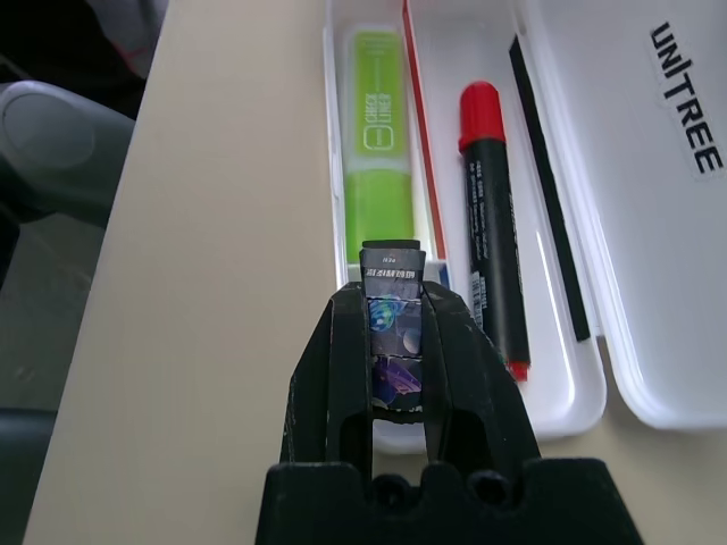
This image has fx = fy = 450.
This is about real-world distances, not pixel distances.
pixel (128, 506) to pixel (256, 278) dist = 8.2 centimetres
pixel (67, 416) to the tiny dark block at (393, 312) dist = 11.2 centimetres
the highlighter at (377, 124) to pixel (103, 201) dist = 25.6 centimetres
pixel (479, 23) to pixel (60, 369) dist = 84.8 centimetres
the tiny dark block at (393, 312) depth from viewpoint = 11.5 centimetres
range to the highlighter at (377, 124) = 18.0 centimetres
